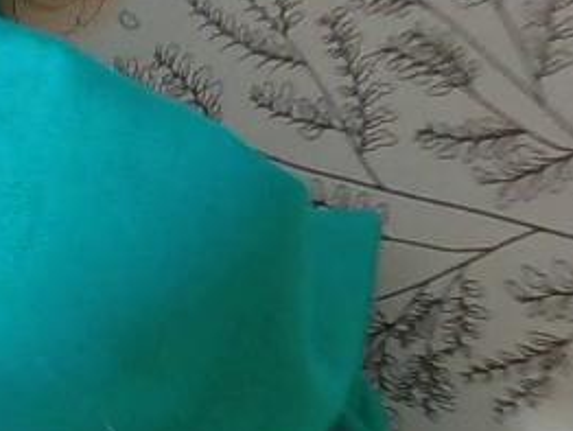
**Question:** From the camera, how far is point [545, 187]?
**Answer:** 13.9 centimetres.

**Question:** Distance between point [38, 270] and point [141, 47] please
**Answer:** 6.8 centimetres.

**Question:** Using depth, how far is point [440, 410] from point [414, 272]?
**Answer:** 2.3 centimetres.

**Question:** Which is farther away in this picture, point [49, 399] or point [414, 272]?
**Answer:** Point [414, 272].

**Question:** i need the depth for point [141, 47]
**Answer:** 16.5 centimetres.

